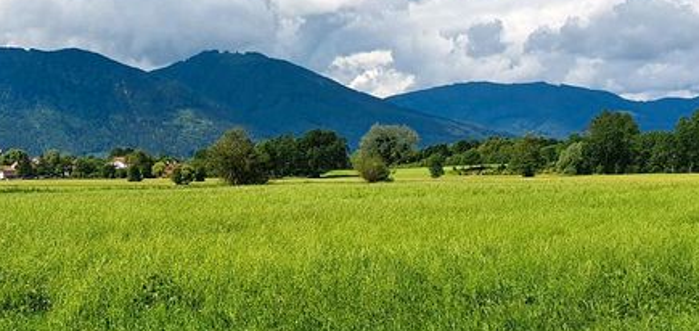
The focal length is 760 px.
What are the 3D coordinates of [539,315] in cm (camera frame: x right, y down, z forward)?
(255, 209, 1075)

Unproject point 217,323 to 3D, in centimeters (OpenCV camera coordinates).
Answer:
(-169, 202, 946)

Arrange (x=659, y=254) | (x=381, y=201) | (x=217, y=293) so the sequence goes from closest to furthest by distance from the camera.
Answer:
(x=217, y=293) → (x=659, y=254) → (x=381, y=201)

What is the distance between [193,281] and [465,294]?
13.3ft

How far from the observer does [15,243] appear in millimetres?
14223

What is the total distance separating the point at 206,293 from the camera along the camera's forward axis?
10.5 meters

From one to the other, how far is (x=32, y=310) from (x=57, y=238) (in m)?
6.19

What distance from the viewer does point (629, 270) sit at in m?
13.6

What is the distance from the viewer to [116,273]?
438 inches

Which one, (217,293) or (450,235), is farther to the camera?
(450,235)

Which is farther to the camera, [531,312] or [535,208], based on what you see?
[535,208]

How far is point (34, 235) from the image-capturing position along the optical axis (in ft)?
52.4

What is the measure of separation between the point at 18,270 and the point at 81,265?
1.12 meters

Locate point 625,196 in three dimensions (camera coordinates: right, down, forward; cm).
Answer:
(1089, 138, 3245)

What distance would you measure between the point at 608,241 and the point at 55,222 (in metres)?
13.3

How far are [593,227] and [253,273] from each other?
10543 mm

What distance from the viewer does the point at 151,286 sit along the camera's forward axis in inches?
418

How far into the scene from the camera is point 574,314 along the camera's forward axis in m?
11.0

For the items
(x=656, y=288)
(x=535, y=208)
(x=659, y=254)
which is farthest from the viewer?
(x=535, y=208)

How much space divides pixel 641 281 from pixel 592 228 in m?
6.00

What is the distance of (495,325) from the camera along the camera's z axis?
10142 millimetres

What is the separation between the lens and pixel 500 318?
411 inches
